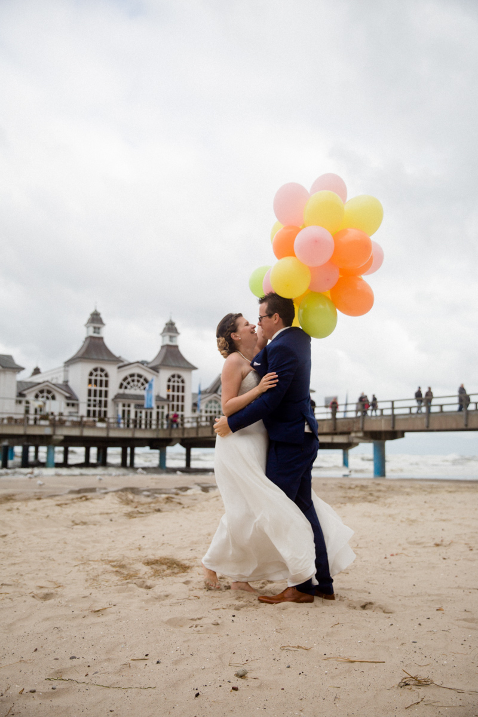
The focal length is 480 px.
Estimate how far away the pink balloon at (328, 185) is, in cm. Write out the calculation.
Endpoints: (311, 186), (347, 194)
Actual size: about 27.5 cm
Size in pixels = sqrt((347 - 311)^2 + (194 - 186)^2) = 37 px
Distance from the camera = focal length * actual size / size in pixels = 480 * 27.5 / 37 = 356.8 cm
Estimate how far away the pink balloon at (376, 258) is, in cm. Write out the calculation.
Endpoints: (374, 241), (366, 275)
Actual size: about 26.9 cm
Size in pixels = sqrt((374 - 366)^2 + (275 - 241)^2) = 35 px
Distance from the camera = focal length * actual size / size in pixels = 480 * 26.9 / 35 = 368.9 cm
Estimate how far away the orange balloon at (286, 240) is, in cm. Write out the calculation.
Endpoints: (285, 226), (285, 256)
Actual size: about 22.7 cm
Size in pixels = 256 - 226 = 30 px
Distance from the camera = focal length * actual size / size in pixels = 480 * 22.7 / 30 = 363.2 cm
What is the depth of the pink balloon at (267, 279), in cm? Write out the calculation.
Endpoints: (269, 267), (271, 292)
Actual size: about 19.5 cm
Size in pixels = sqrt((271 - 269)^2 + (292 - 267)^2) = 25 px
Distance from the camera = focal length * actual size / size in pixels = 480 * 19.5 / 25 = 374.4 cm
